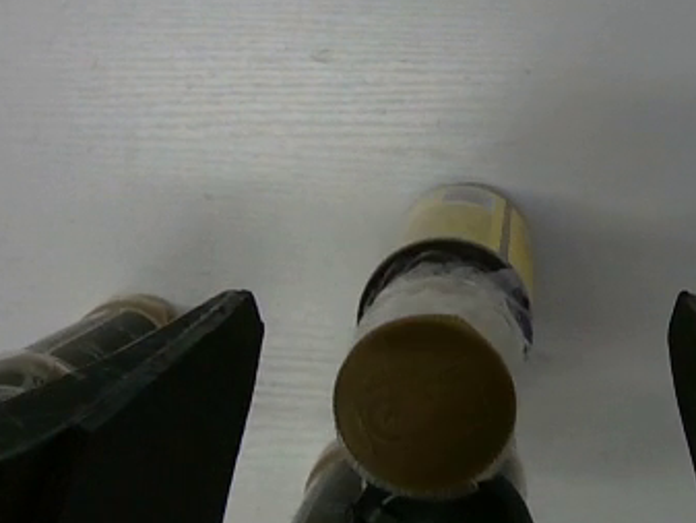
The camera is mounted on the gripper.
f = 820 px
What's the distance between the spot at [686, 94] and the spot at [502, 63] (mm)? 61 millimetres
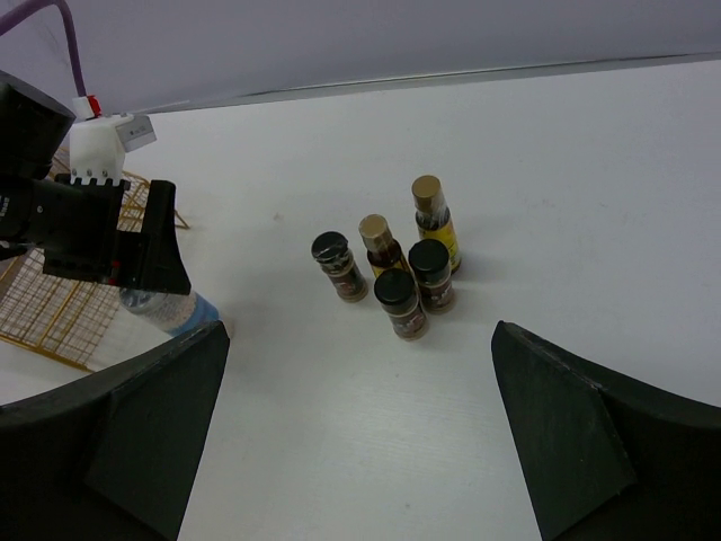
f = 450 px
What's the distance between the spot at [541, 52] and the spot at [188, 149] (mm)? 624 millimetres
